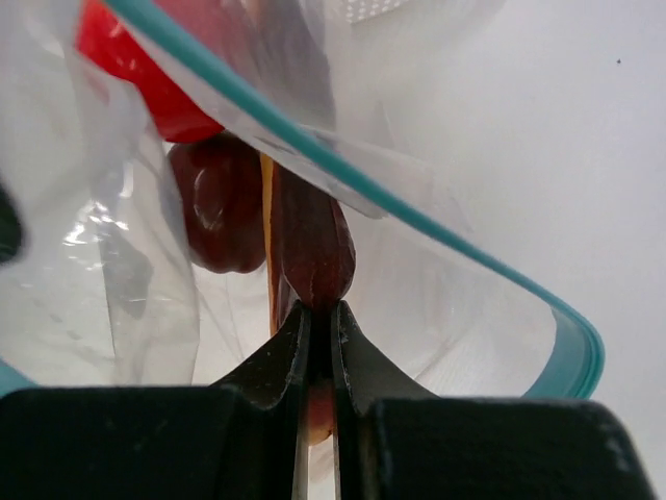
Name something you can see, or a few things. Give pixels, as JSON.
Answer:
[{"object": "brown ring", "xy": [312, 239]}]

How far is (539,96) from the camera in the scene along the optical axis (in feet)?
1.150

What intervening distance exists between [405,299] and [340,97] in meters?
0.188

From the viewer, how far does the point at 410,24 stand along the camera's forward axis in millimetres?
365

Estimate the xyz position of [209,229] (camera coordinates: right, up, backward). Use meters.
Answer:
(-0.071, 0.014, -0.235)

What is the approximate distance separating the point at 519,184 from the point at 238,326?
10.74 inches

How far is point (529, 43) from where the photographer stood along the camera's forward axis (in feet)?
1.164

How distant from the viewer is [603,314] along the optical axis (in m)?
0.333

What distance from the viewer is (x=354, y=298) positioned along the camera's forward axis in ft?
1.155

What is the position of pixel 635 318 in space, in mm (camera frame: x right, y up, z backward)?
(248, -53, -330)

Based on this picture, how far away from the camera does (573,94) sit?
348mm

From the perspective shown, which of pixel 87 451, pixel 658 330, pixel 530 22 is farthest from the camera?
pixel 530 22

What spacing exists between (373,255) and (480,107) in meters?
0.160

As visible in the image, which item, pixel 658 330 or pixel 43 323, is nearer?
pixel 658 330

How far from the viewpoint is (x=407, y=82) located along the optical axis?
36.1 cm

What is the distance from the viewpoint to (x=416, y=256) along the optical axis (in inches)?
13.75

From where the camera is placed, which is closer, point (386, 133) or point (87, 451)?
point (87, 451)

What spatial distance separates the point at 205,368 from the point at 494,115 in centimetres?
33.7
